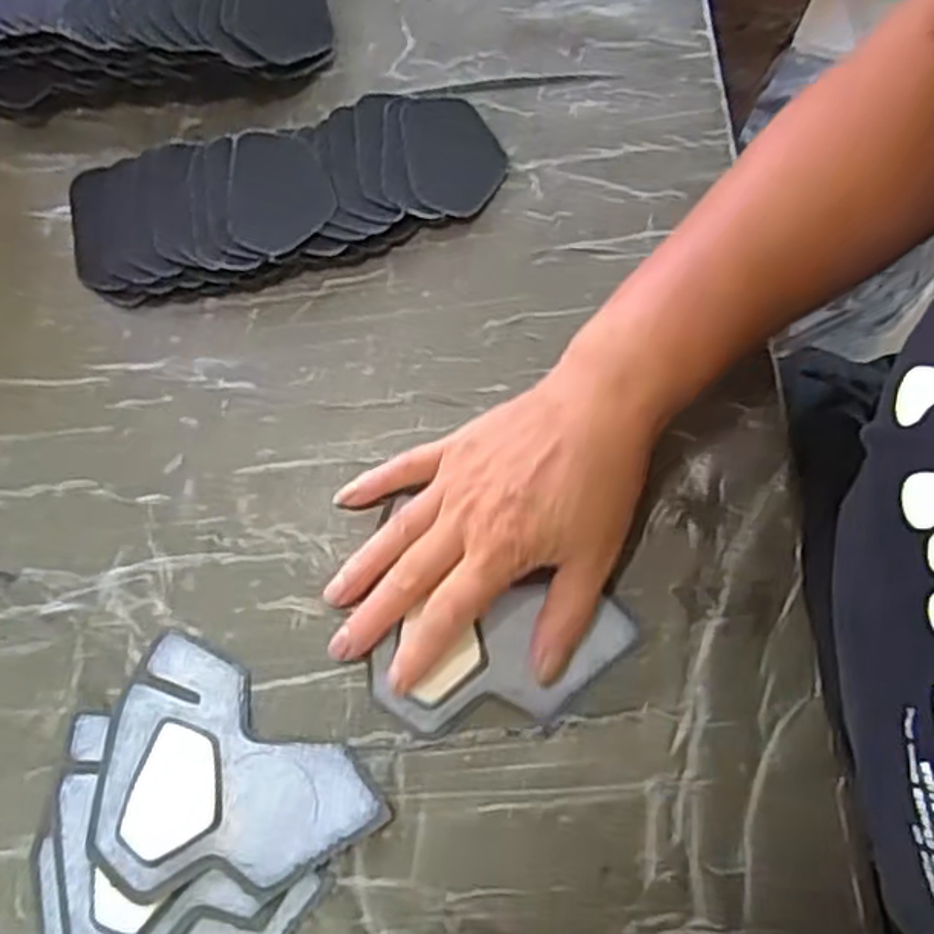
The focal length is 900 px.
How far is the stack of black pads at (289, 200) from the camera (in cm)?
46.2
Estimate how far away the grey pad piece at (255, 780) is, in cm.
39.3
